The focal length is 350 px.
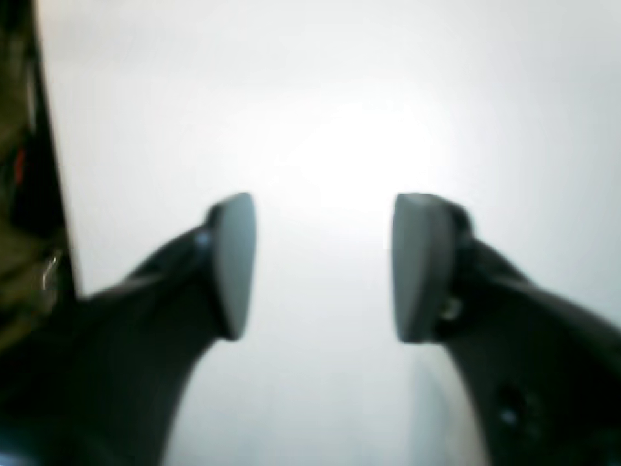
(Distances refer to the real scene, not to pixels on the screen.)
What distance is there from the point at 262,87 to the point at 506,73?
215mm

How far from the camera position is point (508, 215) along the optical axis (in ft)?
0.72

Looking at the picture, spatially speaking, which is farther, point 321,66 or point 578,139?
point 321,66

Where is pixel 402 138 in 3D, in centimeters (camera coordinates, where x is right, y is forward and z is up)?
(7.0, 26.6, 7.2)

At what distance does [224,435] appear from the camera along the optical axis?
1.114 feet

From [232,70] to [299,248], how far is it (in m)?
0.20

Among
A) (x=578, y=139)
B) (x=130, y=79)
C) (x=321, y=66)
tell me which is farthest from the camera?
(x=130, y=79)

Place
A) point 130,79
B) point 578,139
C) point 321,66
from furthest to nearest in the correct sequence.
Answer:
1. point 130,79
2. point 321,66
3. point 578,139

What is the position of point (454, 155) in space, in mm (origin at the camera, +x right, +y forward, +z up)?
(102, 243, 55)

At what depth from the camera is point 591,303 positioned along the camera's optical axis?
0.637ft

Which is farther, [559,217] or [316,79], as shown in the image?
[316,79]

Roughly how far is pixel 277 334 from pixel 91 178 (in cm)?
31.1

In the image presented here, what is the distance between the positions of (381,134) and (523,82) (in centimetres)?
10.0

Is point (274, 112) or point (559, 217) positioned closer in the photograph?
point (559, 217)

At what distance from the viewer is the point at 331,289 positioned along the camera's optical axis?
0.939 ft

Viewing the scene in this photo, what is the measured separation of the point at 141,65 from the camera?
1.439 ft

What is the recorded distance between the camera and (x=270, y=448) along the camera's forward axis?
1.025 ft

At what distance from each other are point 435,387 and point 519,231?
0.12 metres

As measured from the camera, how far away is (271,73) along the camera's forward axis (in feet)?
1.12

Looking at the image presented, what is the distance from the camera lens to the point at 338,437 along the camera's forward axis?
273 mm

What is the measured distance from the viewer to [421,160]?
10.08 inches

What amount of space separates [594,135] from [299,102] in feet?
0.74

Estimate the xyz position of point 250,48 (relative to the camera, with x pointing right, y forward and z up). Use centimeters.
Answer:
(-6.0, 35.9, 18.6)
